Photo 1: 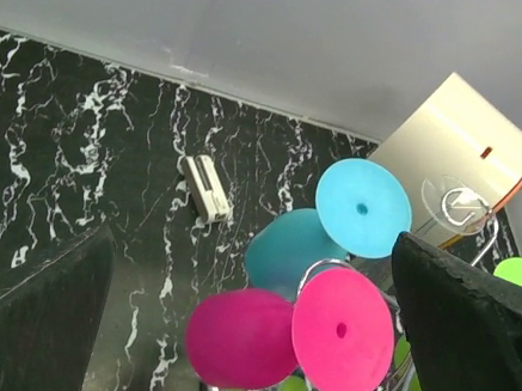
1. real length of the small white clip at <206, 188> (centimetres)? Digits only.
10.3
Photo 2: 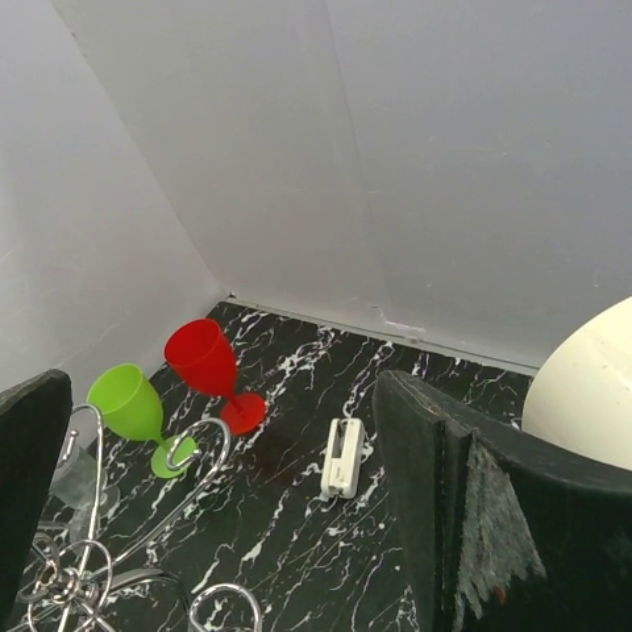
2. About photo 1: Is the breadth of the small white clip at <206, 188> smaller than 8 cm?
Yes
